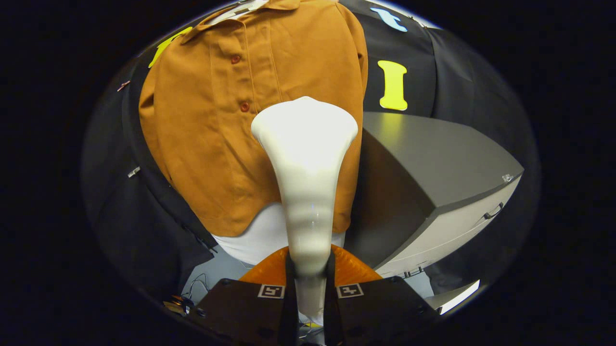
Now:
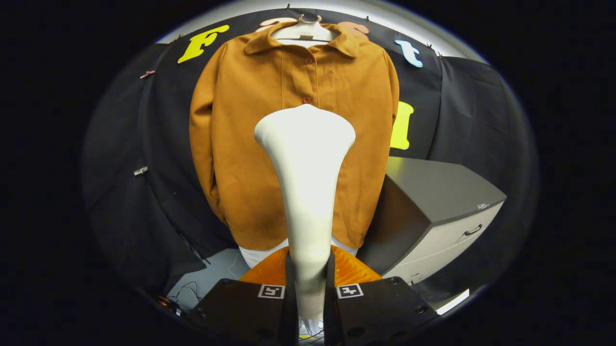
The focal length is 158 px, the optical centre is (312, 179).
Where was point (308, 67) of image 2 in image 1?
[236, 32]
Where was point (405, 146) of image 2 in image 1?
[403, 107]
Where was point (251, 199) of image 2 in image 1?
[201, 182]
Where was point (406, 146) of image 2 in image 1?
[404, 107]
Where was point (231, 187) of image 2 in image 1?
[180, 172]
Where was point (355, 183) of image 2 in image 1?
hidden
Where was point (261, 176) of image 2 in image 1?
[203, 155]
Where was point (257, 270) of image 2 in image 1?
on the gripper
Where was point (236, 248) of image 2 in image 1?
hidden
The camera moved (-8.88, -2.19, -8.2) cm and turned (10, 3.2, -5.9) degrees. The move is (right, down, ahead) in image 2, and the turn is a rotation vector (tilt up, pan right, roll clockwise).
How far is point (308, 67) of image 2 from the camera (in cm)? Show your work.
Same point in image 1: (236, 32)
Lens distortion: too large to triangulate
Estimated depth ~ 21.6 cm
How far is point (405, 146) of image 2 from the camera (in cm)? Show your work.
Same point in image 1: (403, 107)
Lens distortion: too large to triangulate
Estimated depth ~ 79.0 cm
